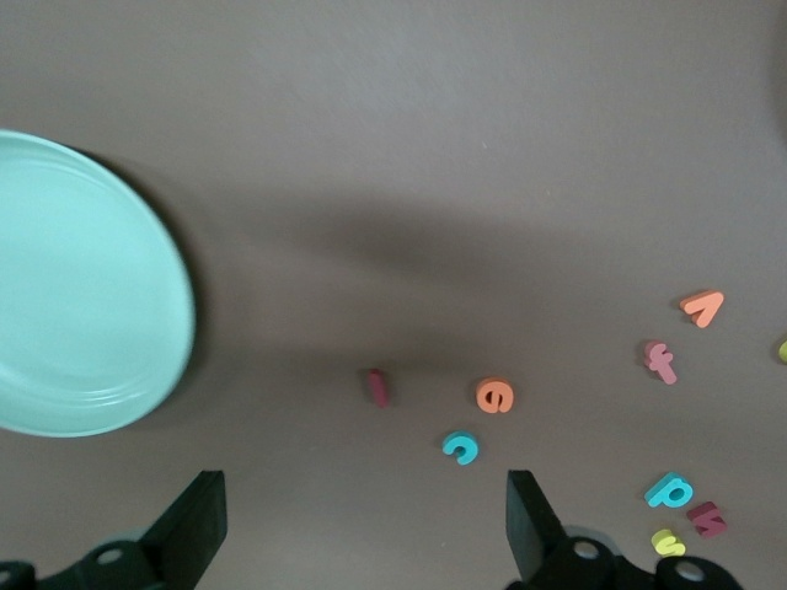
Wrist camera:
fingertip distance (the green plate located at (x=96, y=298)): 24.9 cm
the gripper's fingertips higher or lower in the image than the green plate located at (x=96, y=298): lower
